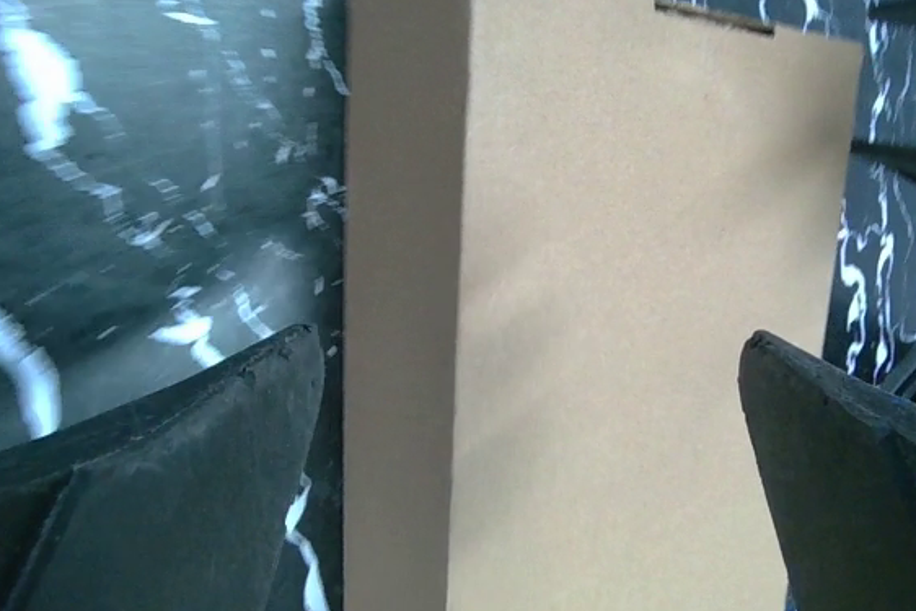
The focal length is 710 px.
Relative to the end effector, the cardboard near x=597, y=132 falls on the right.
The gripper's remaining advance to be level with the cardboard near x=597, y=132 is 67 mm.
